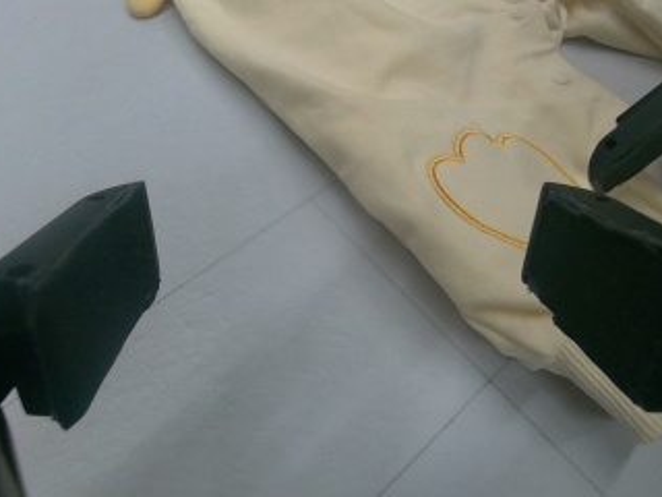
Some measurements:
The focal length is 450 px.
<question>I'd like the distance from the camera to the spot at <218, 471>. Give it in millimeters. Tell me briefly.</question>
<answer>About 132 millimeters from the camera.</answer>
<question>Camera-to-spot at <596, 278> range? Give it in millimeters. Tell me briefly.</question>
<answer>Approximately 79 millimeters.</answer>
<question>Am I right that the spot at <404, 145> is closer to the camera than the spot at <615, 79>, or not?</question>
<answer>yes</answer>
<question>Checking: how far is the spot at <545, 429> from the spot at <615, 79>? Give it in millimeters. Tell me briefly.</question>
<answer>Around 176 millimeters, point to point.</answer>
